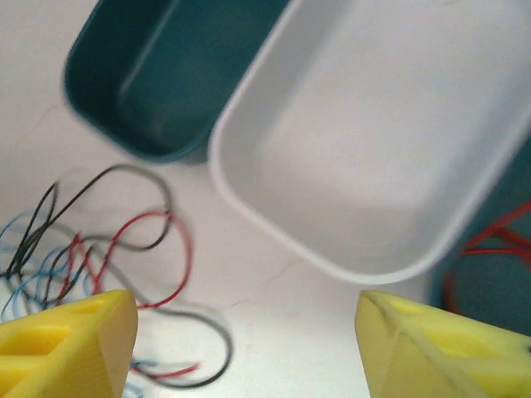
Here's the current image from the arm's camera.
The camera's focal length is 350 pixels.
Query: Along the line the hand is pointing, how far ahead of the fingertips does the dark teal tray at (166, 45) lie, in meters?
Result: Around 0.308 meters.
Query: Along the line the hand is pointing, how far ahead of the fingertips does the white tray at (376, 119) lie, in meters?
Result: Around 0.200 meters.
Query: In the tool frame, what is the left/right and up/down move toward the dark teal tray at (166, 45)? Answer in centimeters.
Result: Left: 8.0 centimeters, then up: 3.6 centimeters.
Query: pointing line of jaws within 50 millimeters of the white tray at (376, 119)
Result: No.
